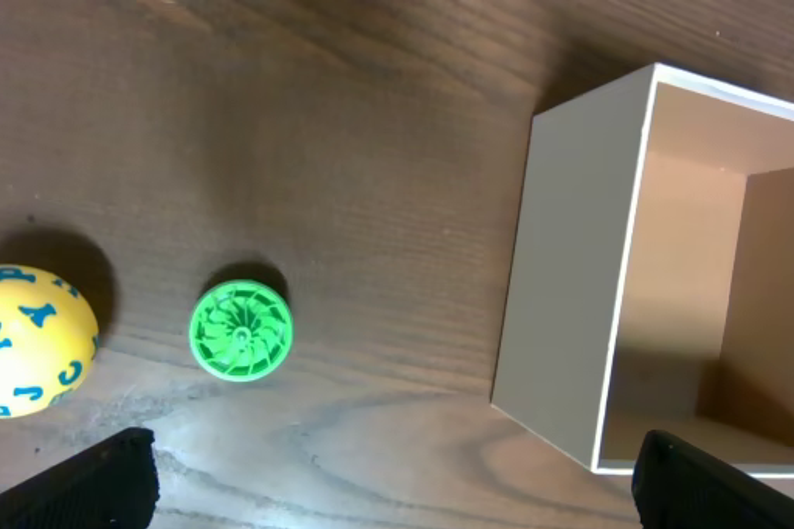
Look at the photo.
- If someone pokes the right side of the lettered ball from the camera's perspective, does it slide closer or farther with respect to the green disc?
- Farther.
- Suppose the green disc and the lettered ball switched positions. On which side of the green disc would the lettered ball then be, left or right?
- Right.
